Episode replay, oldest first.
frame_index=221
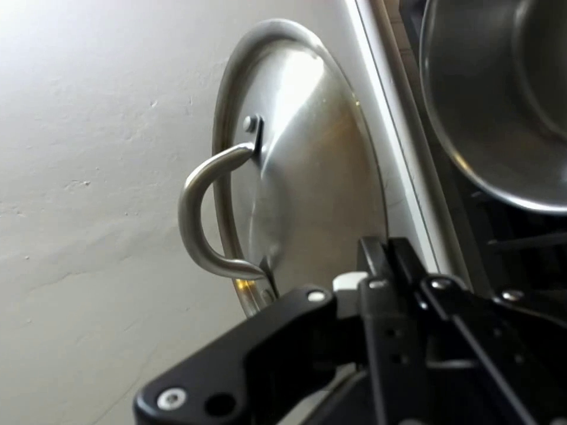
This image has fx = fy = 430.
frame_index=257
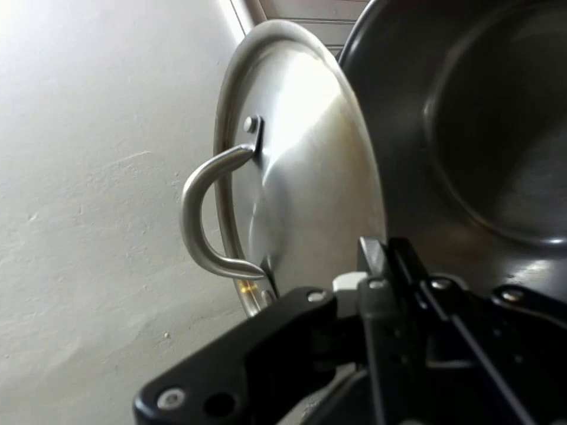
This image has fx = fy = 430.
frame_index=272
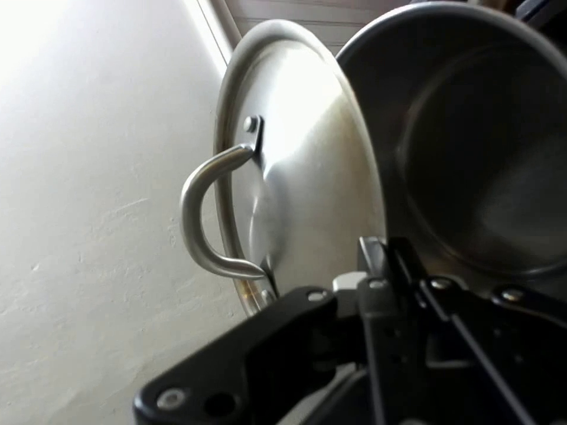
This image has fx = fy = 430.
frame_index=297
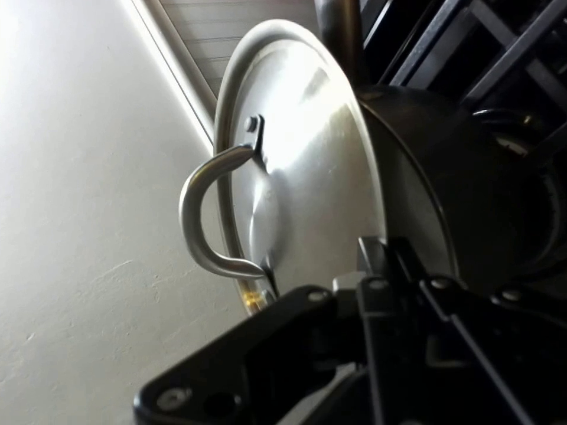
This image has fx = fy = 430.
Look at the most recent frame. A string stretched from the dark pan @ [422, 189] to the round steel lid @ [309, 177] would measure 0.057 m.
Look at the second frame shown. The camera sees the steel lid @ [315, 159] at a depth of 0.207 m.
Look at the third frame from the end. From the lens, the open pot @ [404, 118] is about 0.313 m away.
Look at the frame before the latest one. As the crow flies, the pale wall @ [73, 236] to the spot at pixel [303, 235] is 0.280 m.
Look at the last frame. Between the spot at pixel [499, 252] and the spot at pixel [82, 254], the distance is 0.432 m.
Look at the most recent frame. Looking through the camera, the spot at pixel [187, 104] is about 0.649 m away.
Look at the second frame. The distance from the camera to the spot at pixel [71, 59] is 0.434 m.
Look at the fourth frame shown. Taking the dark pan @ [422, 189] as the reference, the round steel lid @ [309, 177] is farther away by 0.032 m.
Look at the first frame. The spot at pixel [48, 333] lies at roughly 0.367 m from the camera.
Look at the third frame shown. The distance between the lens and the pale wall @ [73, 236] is 0.418 m.
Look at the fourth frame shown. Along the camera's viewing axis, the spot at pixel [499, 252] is 0.210 m out.
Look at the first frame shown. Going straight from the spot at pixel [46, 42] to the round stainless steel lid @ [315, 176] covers 0.336 m.
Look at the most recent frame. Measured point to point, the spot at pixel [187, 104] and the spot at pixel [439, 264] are 0.541 m apart.
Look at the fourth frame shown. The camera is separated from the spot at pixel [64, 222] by 0.503 m.
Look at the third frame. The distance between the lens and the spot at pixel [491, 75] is 0.278 m.
